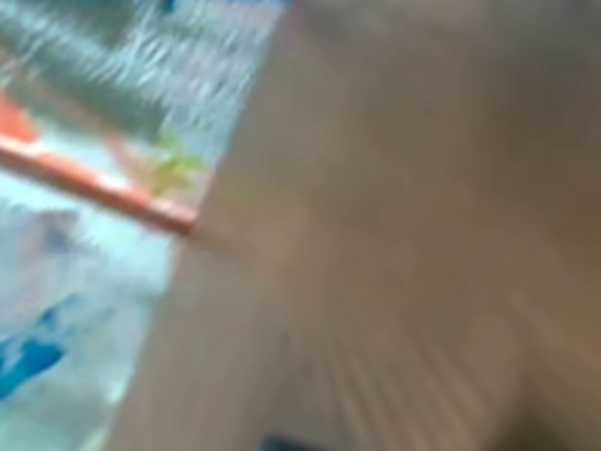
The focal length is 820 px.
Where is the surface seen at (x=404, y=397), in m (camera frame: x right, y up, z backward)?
(0.047, -0.079, -0.367)

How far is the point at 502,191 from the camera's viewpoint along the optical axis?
1.167 ft

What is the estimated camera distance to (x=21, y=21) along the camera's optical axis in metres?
0.94

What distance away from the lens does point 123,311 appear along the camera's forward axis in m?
1.03

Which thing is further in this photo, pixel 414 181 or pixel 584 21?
pixel 414 181

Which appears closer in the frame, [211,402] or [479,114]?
[479,114]

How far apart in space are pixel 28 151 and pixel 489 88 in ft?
2.33

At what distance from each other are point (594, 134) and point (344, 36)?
379mm

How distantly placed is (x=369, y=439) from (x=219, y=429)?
244 millimetres

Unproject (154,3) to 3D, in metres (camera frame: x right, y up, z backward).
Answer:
(-0.168, 0.252, -0.955)

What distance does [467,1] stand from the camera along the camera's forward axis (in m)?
0.47

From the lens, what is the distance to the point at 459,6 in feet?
1.54

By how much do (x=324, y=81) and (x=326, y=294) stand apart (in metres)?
0.23

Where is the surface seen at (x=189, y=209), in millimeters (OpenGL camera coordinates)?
(-140, 19, -1023)

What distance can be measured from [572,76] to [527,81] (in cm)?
3.3

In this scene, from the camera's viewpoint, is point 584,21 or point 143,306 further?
point 143,306

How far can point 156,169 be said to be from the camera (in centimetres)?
100.7

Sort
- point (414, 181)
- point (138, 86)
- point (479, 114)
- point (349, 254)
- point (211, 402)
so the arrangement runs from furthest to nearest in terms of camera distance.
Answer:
point (138, 86), point (211, 402), point (349, 254), point (414, 181), point (479, 114)

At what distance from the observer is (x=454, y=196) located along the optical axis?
1.289 feet

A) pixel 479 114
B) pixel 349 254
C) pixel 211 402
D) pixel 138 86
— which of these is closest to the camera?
pixel 479 114

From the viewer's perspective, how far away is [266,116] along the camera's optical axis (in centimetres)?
81.8

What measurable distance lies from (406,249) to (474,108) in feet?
0.25

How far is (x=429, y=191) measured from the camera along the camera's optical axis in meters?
0.42
